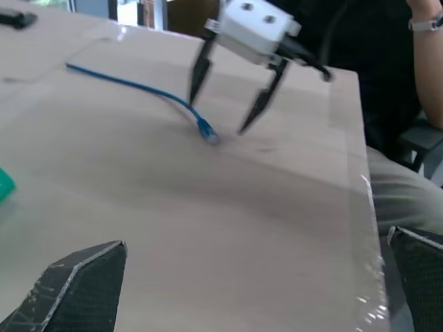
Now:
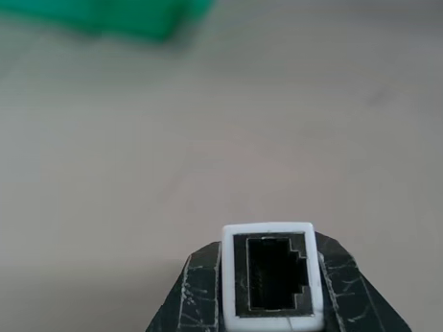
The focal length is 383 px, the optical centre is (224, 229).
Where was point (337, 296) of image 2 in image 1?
on the gripper
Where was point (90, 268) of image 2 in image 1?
out of view
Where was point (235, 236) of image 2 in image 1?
moved
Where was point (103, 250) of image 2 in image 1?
out of view
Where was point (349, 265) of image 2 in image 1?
on the gripper
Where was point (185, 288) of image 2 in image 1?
on the gripper
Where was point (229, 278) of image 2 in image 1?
moved
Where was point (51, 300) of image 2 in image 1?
out of view
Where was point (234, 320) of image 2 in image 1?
moved
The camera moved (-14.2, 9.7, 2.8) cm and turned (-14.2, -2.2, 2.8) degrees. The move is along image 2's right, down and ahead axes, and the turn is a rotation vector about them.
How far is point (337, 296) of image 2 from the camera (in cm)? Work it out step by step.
Same point in image 1: it moves with the camera, so can't triangulate
Depth by eye ≈ 6.9 cm
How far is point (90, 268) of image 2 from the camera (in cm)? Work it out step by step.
Same point in image 1: out of view, so can't triangulate
Depth by eye ≈ 11.4 cm
